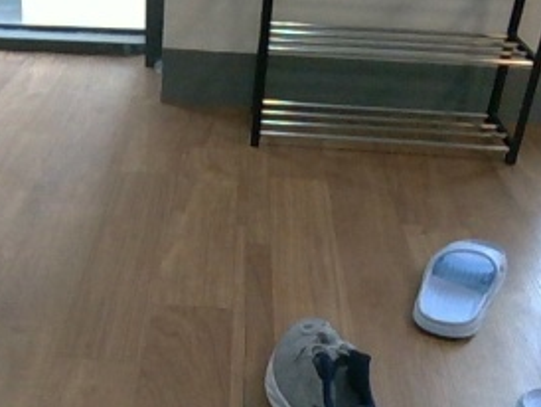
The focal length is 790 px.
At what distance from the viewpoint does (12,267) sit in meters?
1.06

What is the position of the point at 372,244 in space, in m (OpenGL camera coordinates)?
(0.148, -0.062, -1.201)

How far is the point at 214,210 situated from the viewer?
4.145ft

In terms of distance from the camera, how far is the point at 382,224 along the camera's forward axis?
1263 mm

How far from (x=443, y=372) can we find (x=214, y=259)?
0.35 metres

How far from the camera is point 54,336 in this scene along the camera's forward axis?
920mm

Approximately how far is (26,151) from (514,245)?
85.1 centimetres

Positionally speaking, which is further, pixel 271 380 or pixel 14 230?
pixel 14 230

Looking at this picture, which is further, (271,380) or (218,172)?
(218,172)

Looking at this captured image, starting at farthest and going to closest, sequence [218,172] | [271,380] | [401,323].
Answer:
[218,172]
[401,323]
[271,380]

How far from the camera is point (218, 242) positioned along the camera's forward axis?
46.04 inches

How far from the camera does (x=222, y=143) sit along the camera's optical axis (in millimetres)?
1517

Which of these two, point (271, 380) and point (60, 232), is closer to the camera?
point (271, 380)

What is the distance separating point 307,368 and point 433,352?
0.25m

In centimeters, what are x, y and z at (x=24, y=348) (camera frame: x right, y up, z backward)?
(-28.9, -17.0, -89.4)

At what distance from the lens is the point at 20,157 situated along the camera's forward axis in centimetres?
140.3

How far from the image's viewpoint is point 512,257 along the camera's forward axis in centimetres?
119.9

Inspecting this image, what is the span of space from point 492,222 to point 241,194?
39.8cm

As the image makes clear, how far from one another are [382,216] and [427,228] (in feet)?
0.24

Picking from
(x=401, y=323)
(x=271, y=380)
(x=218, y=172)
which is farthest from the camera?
(x=218, y=172)

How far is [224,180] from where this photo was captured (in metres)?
1.37

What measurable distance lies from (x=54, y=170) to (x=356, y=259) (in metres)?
0.56

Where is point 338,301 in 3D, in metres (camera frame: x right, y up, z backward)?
(0.088, -0.130, -1.053)
